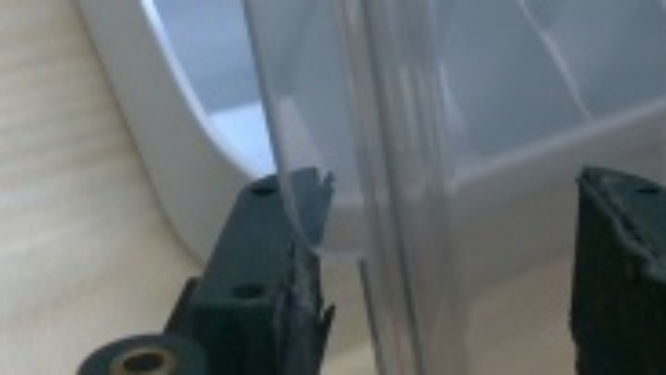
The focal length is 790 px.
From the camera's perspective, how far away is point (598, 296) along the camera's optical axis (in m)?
0.093

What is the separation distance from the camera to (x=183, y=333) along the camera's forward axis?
79mm

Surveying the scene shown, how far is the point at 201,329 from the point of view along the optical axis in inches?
2.92

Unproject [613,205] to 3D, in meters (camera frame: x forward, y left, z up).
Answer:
(0.092, -0.033, -0.002)

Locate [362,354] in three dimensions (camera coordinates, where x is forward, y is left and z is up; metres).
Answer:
(0.245, -0.009, -0.052)

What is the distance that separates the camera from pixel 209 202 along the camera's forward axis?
0.209 meters

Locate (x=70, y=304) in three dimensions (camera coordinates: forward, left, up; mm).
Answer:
(222, 72, -32)

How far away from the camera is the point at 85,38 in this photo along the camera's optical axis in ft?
0.848

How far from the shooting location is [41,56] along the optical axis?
251 millimetres

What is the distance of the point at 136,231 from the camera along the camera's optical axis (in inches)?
9.35

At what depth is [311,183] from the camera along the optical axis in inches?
3.61

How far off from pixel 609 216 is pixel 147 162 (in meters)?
0.170

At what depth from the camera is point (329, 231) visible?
0.301 feet
